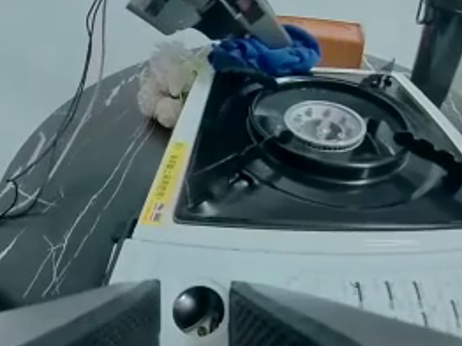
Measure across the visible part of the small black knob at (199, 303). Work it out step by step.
True span: about 2.1 cm
Endpoints: (192, 333), (204, 286)
Apparent span = sqrt((204 - 192)^2 + (333 - 286)^2) = 49 px
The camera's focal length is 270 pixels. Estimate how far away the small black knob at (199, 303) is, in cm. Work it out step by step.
Depth = focal length * true span / apparent span = 270 * 2.1 / 49 = 11.6 cm
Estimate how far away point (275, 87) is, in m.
0.25
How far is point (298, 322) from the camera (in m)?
0.07
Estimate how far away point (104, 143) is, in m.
0.36
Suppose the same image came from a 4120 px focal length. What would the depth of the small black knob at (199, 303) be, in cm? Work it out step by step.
Depth = focal length * true span / apparent span = 4120 * 2.1 / 49 = 176.6 cm
